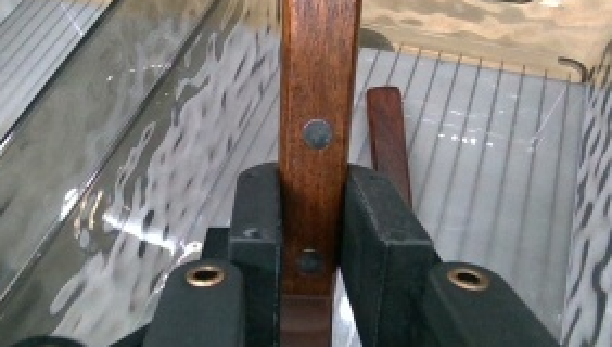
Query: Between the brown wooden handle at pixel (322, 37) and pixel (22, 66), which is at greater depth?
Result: Pixel (22, 66) is more distant.
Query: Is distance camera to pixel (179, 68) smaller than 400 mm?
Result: Yes.
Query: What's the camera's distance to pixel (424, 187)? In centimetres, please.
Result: The depth is 21.0 cm.
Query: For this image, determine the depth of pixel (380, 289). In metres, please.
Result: I'd estimate 0.076 m.
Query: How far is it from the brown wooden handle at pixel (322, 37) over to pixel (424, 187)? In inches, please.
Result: roughly 5.5 in
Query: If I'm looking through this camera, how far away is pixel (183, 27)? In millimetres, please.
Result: I'd estimate 227 mm.
